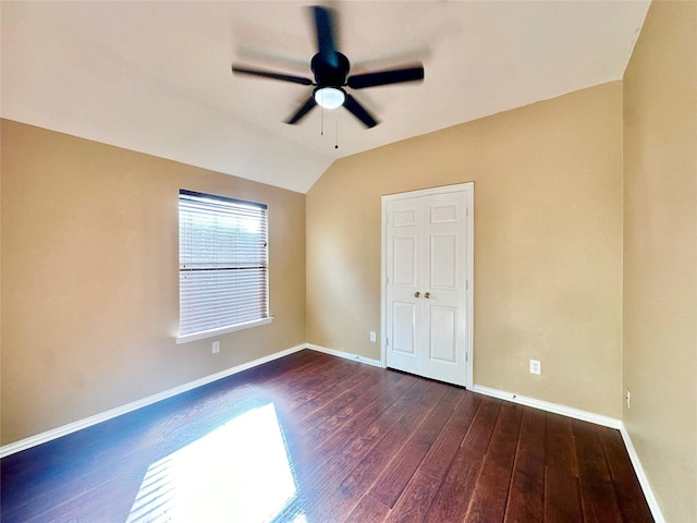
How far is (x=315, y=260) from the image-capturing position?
165 inches

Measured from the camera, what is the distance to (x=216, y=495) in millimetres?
1609

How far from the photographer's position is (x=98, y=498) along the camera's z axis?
158cm

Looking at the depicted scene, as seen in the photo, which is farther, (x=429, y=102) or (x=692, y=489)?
(x=429, y=102)

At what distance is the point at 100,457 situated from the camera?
1.91 metres

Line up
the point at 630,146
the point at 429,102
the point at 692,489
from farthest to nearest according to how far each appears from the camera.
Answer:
the point at 429,102
the point at 630,146
the point at 692,489

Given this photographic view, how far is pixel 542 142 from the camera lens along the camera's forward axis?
2.46 meters

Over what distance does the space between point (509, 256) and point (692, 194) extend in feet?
4.99

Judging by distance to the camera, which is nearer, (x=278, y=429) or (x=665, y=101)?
(x=665, y=101)

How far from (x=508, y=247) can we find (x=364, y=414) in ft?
6.79

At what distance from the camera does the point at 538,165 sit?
2.49 meters

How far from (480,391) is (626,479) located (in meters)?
1.16

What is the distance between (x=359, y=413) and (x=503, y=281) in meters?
1.85

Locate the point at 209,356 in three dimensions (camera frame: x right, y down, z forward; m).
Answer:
(-1.58, 1.08, 3.09)

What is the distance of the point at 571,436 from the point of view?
2.10 metres

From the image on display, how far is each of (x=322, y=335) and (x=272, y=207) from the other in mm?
1999

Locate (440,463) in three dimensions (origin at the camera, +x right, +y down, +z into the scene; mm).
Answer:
(622, 1365, 1838)

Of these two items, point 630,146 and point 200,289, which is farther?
point 200,289

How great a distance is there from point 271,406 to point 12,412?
1823 millimetres

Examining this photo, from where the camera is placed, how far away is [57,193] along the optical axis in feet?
7.02

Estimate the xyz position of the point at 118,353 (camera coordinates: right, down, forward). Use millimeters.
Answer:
(-2071, 827, 2445)

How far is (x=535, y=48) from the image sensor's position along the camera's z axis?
1854mm

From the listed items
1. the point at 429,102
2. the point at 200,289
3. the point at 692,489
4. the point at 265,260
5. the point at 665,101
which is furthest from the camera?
the point at 265,260
